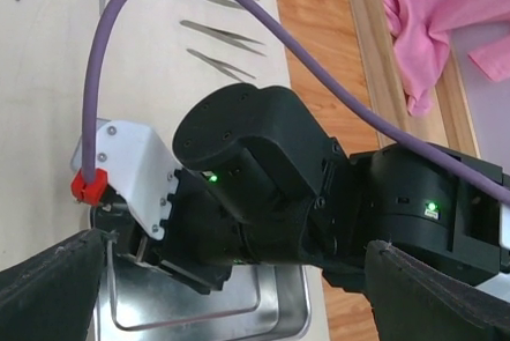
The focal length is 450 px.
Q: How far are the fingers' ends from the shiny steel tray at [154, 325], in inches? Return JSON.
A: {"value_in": 11.9}
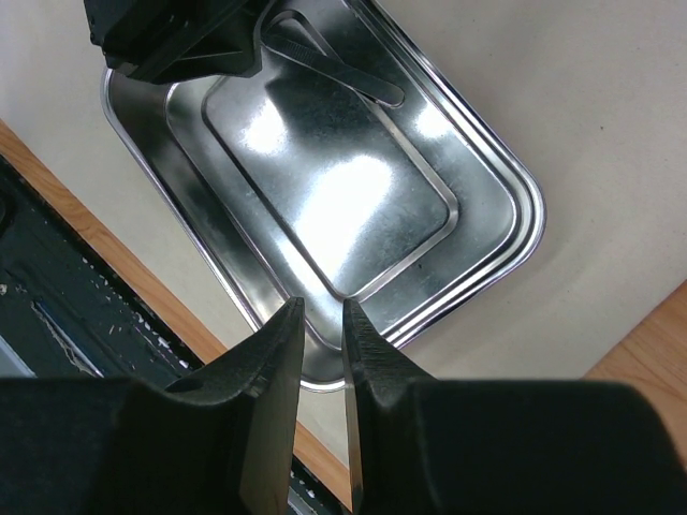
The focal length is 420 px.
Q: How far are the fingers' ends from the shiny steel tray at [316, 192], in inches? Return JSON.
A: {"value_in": 4.9}
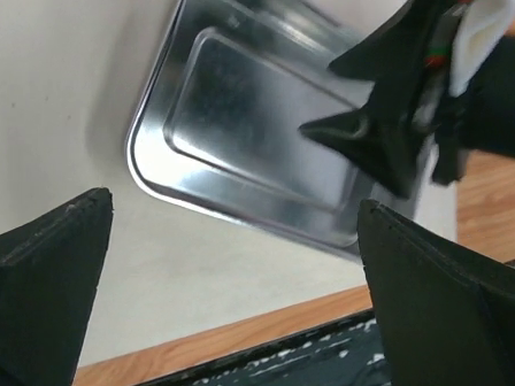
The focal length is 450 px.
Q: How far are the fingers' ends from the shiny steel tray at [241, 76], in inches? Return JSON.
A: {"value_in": 7.7}
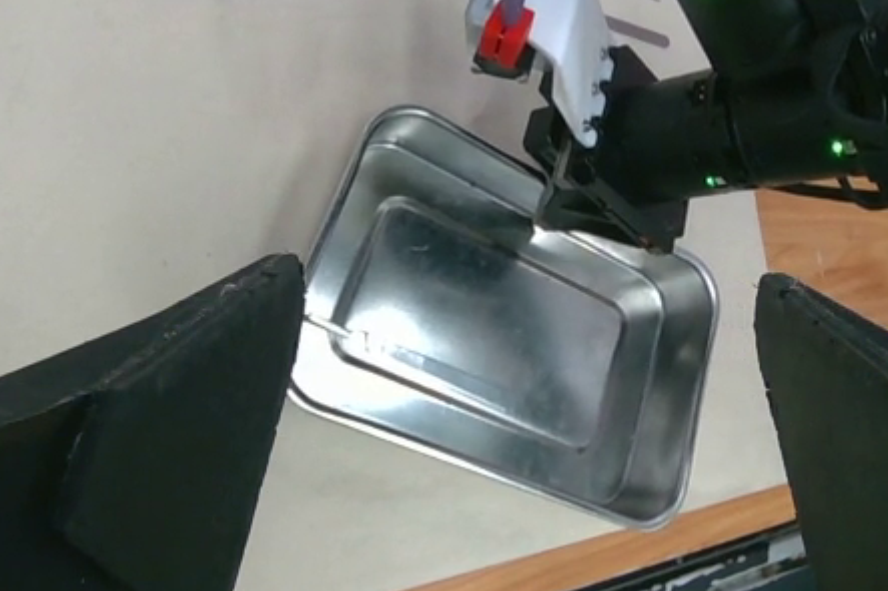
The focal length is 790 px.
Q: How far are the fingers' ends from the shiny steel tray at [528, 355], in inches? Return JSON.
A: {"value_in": 12.1}
